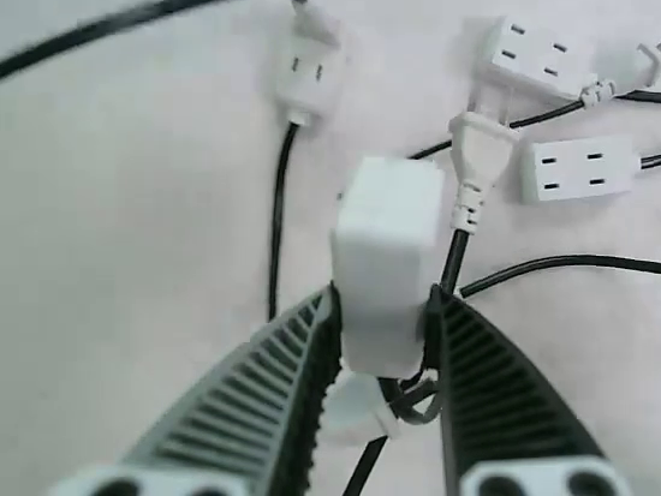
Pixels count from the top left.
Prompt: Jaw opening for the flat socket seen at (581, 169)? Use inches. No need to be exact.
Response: approximately 1 in

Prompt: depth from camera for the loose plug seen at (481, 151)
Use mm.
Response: approximately 199 mm

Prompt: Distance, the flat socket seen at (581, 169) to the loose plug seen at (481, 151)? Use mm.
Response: approximately 86 mm

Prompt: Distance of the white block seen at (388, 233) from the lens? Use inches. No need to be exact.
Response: approximately 4 in

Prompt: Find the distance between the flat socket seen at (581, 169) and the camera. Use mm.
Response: approximately 262 mm

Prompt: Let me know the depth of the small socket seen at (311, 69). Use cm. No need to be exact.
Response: approximately 27 cm

